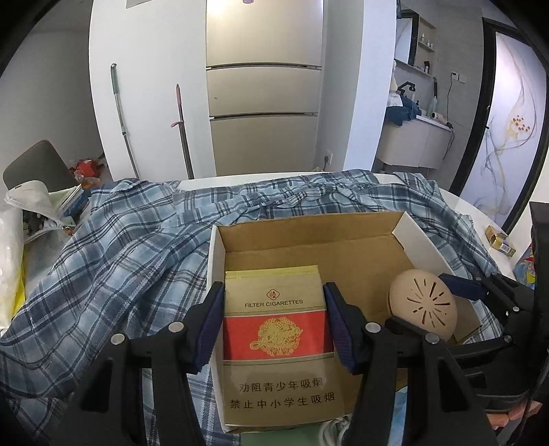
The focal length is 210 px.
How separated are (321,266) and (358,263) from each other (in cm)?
4.5

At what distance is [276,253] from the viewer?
234 mm

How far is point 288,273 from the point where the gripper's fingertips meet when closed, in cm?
1.9

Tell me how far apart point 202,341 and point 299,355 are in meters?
0.048

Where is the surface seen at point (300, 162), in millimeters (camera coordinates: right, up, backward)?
(136, 369, -1075)

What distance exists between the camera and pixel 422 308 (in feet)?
0.446

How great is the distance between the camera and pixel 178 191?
32.1cm

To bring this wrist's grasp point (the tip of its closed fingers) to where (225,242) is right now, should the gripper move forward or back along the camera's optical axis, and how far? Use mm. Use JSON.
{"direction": "forward", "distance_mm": 91}

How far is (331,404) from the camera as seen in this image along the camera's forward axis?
7.2 centimetres

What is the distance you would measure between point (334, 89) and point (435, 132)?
0.848m

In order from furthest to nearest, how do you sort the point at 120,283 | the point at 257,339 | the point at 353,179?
the point at 353,179
the point at 120,283
the point at 257,339

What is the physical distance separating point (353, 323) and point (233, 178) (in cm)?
33.8

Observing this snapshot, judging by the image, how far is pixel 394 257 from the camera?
0.773 feet

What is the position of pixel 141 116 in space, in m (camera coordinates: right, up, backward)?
(-0.919, 0.796, -1.089)

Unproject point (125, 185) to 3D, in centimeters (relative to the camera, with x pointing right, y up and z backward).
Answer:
(-23.6, 7.3, -26.8)

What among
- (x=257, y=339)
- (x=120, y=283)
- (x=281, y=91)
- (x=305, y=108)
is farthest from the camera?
(x=305, y=108)

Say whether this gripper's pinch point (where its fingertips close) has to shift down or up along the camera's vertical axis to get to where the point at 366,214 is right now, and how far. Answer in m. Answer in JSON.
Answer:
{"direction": "up", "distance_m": 0.055}

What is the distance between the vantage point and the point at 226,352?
91mm

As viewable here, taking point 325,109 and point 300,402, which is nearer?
point 300,402

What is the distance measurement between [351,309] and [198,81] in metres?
1.326

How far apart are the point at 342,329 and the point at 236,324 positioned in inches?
2.12

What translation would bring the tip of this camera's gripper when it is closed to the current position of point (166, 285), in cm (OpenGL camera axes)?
(-11.1, -2.2, -6.3)

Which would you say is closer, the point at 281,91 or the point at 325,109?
the point at 281,91

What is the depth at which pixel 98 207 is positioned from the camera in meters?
0.228

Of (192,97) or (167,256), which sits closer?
(167,256)

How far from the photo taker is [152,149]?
1.276 m

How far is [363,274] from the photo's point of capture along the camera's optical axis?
0.216m
